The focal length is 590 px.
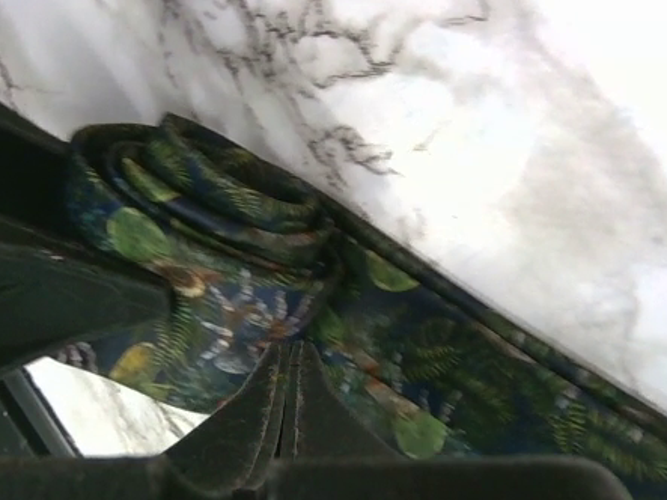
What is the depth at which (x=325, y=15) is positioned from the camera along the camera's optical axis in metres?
0.168

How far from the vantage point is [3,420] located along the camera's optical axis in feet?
0.983

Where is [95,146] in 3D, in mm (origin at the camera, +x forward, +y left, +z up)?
(150, 61, 26)

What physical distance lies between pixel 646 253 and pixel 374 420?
3.50 inches

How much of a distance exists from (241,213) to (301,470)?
11.6 centimetres

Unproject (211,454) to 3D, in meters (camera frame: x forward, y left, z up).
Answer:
(0.079, 0.017, -0.028)

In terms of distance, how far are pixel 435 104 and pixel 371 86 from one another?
1.9cm

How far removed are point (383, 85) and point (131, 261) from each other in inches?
3.23

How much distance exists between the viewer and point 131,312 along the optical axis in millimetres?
152

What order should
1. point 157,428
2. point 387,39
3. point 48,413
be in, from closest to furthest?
point 387,39 < point 157,428 < point 48,413

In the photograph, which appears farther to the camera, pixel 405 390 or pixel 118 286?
pixel 405 390

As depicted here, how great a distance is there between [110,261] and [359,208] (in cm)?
7.2

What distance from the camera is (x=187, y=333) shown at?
0.159 m

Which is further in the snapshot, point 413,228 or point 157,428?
point 157,428

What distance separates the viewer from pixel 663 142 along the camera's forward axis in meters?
0.136

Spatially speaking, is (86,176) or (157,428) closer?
(86,176)

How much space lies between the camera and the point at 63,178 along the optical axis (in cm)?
14.8

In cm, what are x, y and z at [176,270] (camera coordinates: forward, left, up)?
(14.8, 3.9, -0.5)

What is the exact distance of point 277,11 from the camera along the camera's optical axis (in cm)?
17.5

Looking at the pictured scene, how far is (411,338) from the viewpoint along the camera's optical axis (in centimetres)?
16.9

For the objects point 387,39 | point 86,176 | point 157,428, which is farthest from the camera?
point 157,428

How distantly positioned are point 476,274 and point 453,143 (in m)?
0.036

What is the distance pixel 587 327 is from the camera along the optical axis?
15.2 cm
